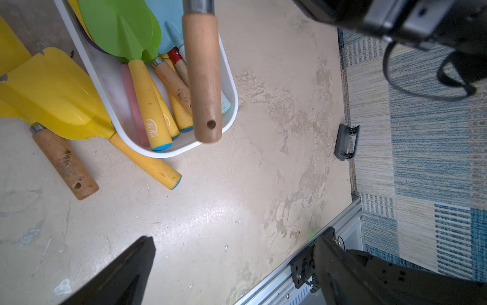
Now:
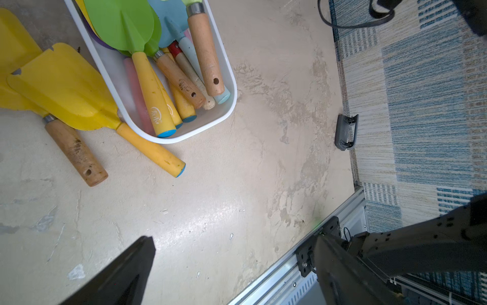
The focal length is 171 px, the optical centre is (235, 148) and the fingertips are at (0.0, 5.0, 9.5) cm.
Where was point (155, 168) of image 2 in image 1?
[150, 178]
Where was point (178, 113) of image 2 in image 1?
[175, 123]
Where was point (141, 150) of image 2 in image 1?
[135, 161]
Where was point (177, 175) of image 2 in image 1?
[172, 187]
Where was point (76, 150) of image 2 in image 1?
[66, 161]
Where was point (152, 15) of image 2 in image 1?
[152, 20]
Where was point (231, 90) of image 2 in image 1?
[231, 100]
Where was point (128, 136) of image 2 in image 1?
[122, 147]
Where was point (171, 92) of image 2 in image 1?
[169, 100]
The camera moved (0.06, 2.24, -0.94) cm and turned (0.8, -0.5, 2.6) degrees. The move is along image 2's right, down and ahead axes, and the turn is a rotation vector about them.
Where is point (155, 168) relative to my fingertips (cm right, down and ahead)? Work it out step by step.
Same point in image 1: (150, 178)
Lens distortion: small
With the camera's turn undone = (150, 178) rotated by (-0.8, 0.5, -2.6) degrees = (153, 184)
Shift in y = 184 - 168 = 16 px
Pixels from centre = 184 - 148 = 36 px
Depth = (focal length · move down - pixels from centre · move ahead) / shift = (171 · 2.24 - 36 · (-0.94)) / 16 = (383.04 - (-33.84)) / 16 = 416.88 / 16 = 26.1 cm
Right of the camera ≈ -12.2 cm
Down from the camera ≈ 2.9 cm
Offset = (right, down, depth) - fingertips = (-12.2, 2.9, 26.1) - (0.0, 5.0, 9.5) = (-12.2, -2.1, 16.6) cm
Between the fingers? no
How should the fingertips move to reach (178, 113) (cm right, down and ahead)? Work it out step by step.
Same point in image 1: (175, 123)
Lens distortion: small
With the camera's turn undone = (175, 123) rotated by (-0.8, 0.5, -2.6) degrees = (176, 128)
Shift in y = 128 - 113 = 15 px
Pixels from centre = 128 - 148 = -20 px
Depth = (focal length · move down - pixels from centre · move ahead) / shift = (171 · 2.24 - (-20) · (-0.94)) / 15 = (383.04 - 18.8) / 15 = 364.24 / 15 = 24.3 cm
Right of the camera ≈ -8.1 cm
Down from the camera ≈ -4.6 cm
Offset = (right, down, depth) - fingertips = (-8.1, -4.6, 24.3) - (0.0, 5.0, 9.5) = (-8.1, -9.6, 14.8) cm
Between the fingers? no
